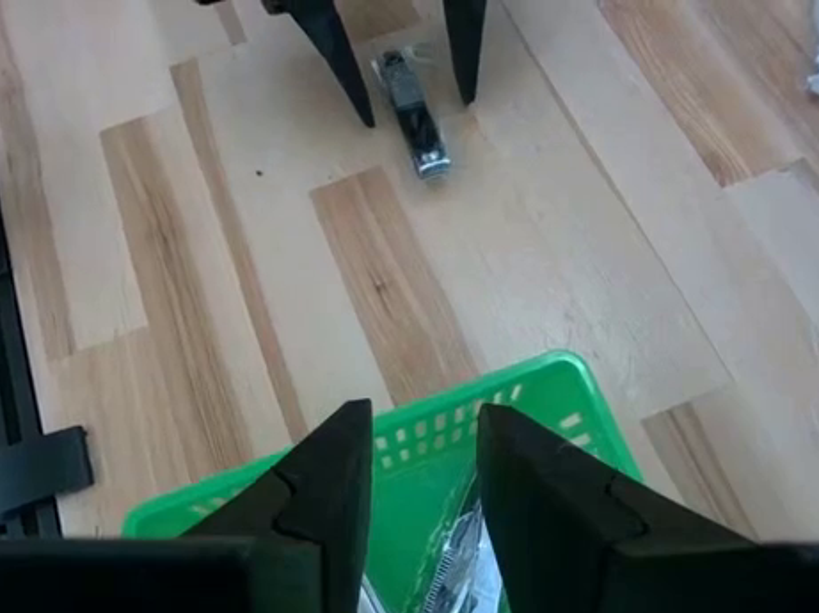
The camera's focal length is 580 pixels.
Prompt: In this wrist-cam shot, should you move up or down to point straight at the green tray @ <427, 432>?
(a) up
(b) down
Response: (b)

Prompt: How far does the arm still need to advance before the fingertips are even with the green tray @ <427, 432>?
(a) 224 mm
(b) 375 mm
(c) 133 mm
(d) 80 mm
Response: (d)

